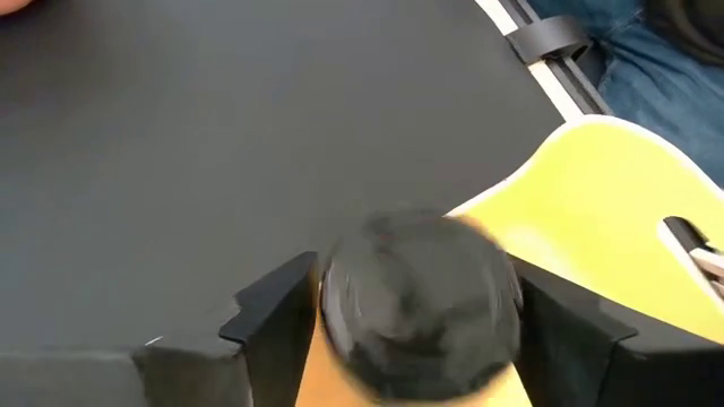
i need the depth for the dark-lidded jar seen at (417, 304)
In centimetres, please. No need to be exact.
8 centimetres
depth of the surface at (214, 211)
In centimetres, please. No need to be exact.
19 centimetres
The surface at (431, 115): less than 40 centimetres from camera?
Yes
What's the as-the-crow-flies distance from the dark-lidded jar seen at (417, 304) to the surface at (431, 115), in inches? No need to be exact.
7 inches
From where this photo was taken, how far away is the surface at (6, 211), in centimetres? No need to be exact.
19 centimetres
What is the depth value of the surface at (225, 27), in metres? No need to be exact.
0.24 metres
